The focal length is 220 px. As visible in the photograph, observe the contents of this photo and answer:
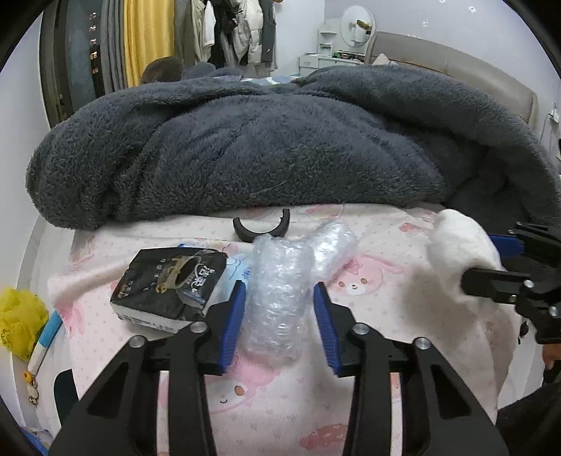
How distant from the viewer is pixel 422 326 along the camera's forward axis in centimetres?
12.5

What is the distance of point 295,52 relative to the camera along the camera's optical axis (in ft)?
5.63

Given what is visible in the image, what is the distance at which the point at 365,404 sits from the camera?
4.2cm

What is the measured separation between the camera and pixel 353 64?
4.645 feet

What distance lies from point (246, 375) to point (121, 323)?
0.10 m

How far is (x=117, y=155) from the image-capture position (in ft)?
0.49

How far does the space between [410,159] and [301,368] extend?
0.24 metres

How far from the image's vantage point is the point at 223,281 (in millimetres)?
118

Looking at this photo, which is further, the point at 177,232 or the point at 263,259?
the point at 177,232

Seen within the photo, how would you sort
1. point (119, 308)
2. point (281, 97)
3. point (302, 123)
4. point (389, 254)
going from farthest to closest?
point (281, 97) → point (302, 123) → point (389, 254) → point (119, 308)

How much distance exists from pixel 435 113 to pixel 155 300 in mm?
336

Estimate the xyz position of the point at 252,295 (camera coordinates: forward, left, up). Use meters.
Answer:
(0.109, 0.014, -0.033)

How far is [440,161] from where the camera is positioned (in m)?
0.21

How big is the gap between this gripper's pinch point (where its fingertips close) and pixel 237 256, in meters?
0.05

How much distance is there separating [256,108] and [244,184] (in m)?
0.11

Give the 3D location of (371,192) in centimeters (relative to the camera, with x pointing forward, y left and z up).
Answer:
(21.3, -9.8, 4.3)

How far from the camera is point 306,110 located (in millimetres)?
221

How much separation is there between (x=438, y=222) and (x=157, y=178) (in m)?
0.24

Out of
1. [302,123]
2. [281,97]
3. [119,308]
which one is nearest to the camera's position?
[119,308]

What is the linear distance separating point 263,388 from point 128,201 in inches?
7.95

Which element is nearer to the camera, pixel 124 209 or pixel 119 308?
pixel 119 308

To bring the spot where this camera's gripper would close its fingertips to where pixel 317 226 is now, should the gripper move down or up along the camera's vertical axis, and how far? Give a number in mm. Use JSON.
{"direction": "up", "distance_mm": 41}

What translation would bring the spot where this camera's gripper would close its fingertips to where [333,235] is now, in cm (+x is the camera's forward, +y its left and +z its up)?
(2.8, -4.1, 3.3)

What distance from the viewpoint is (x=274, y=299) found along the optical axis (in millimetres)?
106

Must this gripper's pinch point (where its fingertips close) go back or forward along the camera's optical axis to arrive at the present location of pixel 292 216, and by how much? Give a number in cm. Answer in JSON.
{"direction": "forward", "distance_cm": 8.2}

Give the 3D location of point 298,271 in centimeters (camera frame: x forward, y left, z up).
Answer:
(11.3, -1.0, -2.0)

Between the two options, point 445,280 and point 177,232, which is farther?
point 177,232
